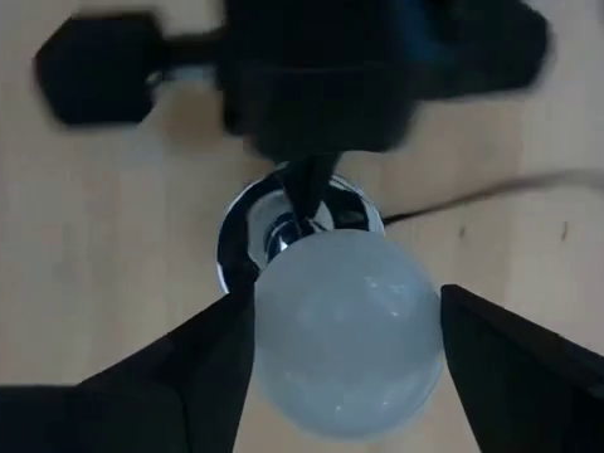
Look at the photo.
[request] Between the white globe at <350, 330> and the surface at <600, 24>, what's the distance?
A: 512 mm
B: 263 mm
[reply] B
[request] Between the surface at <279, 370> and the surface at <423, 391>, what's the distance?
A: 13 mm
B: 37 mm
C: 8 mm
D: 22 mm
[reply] B
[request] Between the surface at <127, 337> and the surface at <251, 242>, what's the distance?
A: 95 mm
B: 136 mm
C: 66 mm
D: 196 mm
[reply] A
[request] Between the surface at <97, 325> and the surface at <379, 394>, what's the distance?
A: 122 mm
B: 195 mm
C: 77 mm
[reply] B
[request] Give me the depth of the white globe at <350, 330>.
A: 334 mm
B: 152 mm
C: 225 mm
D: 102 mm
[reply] D
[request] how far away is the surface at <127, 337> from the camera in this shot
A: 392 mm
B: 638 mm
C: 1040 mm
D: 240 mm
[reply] D
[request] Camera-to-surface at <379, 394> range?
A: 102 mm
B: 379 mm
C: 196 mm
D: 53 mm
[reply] A
